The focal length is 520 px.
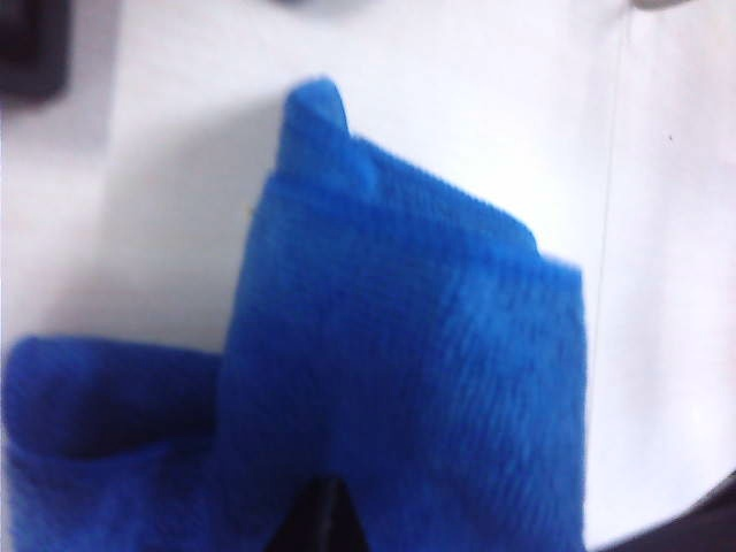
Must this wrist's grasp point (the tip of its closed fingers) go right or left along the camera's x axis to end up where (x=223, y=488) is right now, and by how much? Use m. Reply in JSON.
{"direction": "left", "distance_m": 0.022}

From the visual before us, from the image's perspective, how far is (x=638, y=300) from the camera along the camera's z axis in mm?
347

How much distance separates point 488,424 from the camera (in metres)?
0.10

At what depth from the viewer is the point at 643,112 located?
0.33 meters

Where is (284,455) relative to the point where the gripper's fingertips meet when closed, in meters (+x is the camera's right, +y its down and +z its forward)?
(-0.009, -0.003, 0.008)

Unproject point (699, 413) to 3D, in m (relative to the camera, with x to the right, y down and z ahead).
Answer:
(0.284, 0.120, 0.463)

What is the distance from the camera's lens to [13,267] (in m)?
0.11

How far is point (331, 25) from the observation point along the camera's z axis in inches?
6.27

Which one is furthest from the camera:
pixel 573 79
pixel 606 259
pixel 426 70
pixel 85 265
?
pixel 606 259

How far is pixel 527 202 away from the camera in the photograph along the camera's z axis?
244 mm

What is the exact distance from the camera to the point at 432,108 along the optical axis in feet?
0.64

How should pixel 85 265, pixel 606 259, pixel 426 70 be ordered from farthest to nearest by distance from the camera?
pixel 606 259, pixel 426 70, pixel 85 265

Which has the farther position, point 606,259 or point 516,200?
point 606,259

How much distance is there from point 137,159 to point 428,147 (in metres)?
0.10

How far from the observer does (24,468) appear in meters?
0.09

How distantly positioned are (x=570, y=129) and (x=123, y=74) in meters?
0.22

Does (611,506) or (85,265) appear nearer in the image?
(85,265)

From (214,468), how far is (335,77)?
11.6 cm

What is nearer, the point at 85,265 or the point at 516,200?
the point at 85,265

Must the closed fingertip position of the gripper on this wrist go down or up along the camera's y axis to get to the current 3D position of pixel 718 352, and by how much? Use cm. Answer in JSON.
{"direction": "down", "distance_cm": 3.3}

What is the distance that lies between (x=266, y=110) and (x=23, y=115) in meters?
0.06

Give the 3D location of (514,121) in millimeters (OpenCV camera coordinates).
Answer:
(61, -69, 232)

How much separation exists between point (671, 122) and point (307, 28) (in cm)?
31.7

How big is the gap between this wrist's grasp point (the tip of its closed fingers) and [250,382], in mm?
27

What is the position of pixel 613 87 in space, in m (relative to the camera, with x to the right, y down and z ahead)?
(0.135, -0.109, 0.301)

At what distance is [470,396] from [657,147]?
32.6 centimetres

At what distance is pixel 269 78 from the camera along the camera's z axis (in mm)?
146
